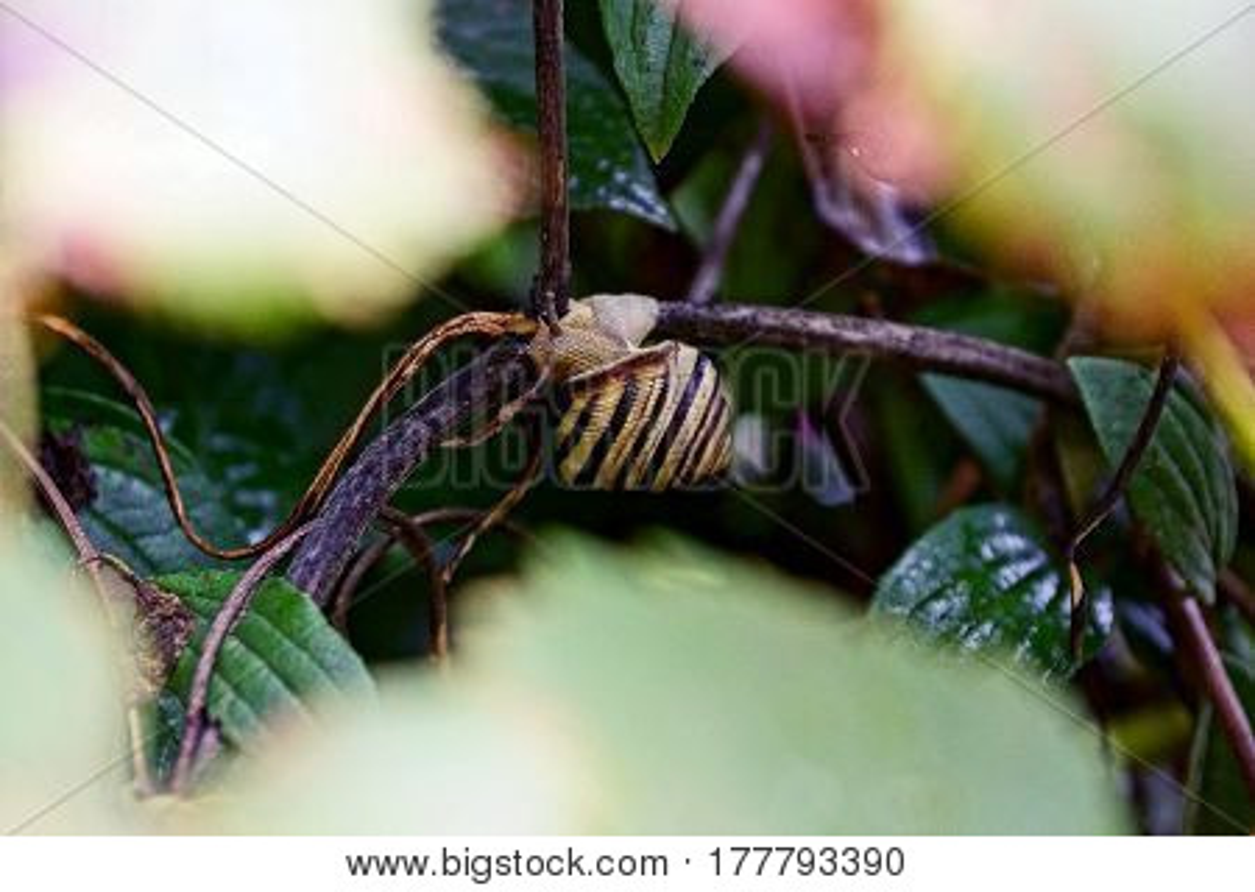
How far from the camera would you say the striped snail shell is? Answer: 27.5 cm
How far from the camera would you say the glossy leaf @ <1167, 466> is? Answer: 30.1 cm
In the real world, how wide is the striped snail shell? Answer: 2.1 cm
